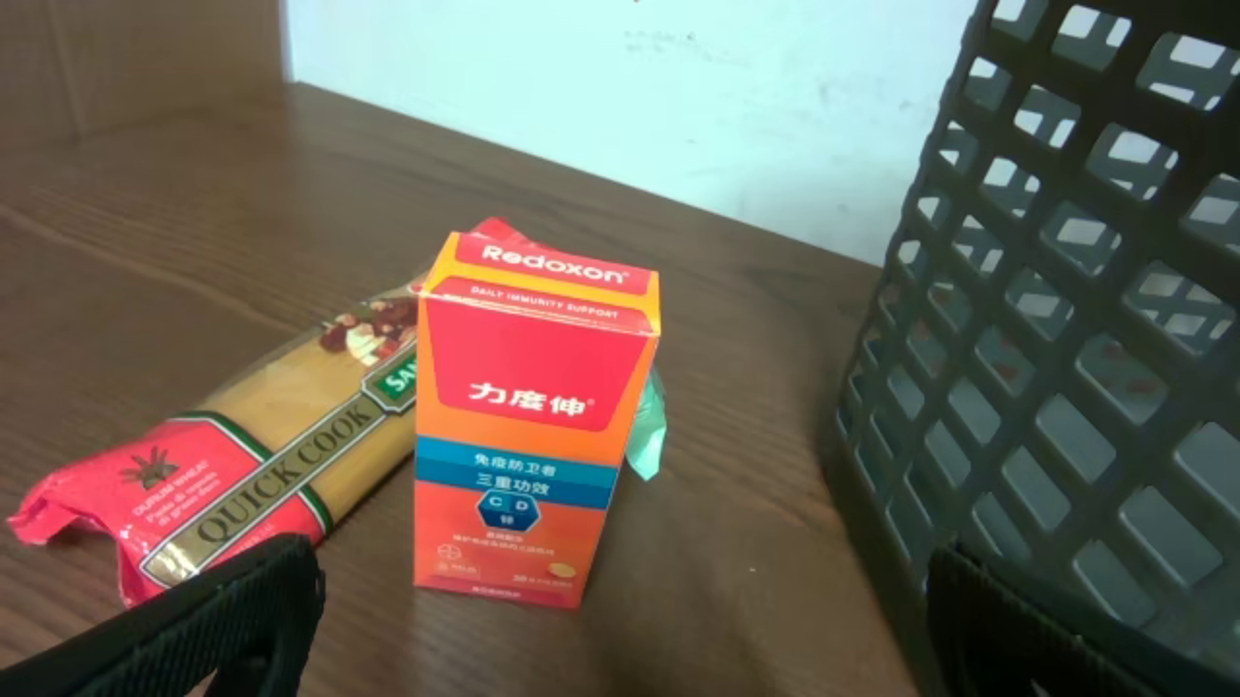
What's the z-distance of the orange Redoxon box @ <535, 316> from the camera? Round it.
0.18 m.
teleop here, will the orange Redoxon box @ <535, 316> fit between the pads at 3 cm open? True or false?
False.
